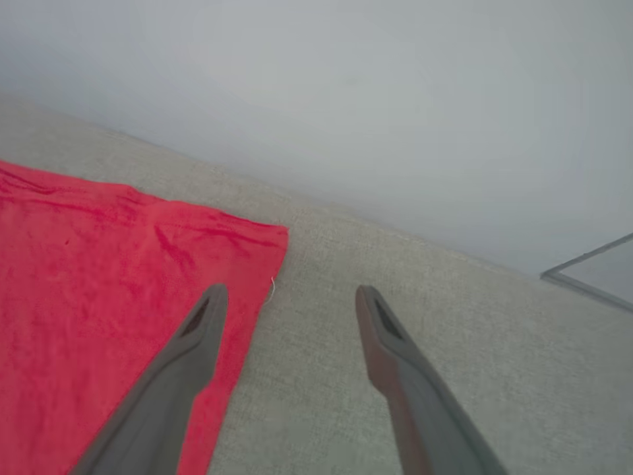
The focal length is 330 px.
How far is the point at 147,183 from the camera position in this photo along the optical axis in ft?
0.765

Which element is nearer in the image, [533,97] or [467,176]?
[533,97]

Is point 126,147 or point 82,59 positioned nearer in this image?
point 126,147

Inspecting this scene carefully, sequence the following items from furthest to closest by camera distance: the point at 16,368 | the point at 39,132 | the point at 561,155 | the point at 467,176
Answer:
1. the point at 467,176
2. the point at 561,155
3. the point at 39,132
4. the point at 16,368

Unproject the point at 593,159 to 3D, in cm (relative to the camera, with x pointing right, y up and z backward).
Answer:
(23.2, 6.6, -28.8)

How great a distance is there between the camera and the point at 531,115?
268 mm

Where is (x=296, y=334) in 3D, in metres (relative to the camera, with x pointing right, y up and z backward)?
(-0.012, -0.059, -0.198)

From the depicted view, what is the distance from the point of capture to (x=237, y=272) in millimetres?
213

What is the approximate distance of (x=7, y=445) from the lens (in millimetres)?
146

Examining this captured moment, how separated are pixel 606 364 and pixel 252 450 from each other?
0.247 meters

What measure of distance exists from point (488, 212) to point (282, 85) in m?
0.266

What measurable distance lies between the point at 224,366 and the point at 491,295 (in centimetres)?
19.1

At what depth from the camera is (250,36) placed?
26.8 cm

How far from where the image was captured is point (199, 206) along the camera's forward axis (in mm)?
226

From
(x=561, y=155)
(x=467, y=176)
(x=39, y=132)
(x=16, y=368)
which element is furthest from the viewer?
(x=467, y=176)

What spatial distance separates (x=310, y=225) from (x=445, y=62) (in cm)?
15.7

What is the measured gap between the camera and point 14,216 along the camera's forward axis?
0.203 m

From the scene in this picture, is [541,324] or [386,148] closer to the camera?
[541,324]

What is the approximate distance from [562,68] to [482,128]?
6.9 cm

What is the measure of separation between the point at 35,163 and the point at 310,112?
23.7cm

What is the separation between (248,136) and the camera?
37.9 centimetres

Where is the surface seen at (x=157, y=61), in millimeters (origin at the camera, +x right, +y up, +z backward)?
(-160, 178, -314)

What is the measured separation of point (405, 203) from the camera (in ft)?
1.357
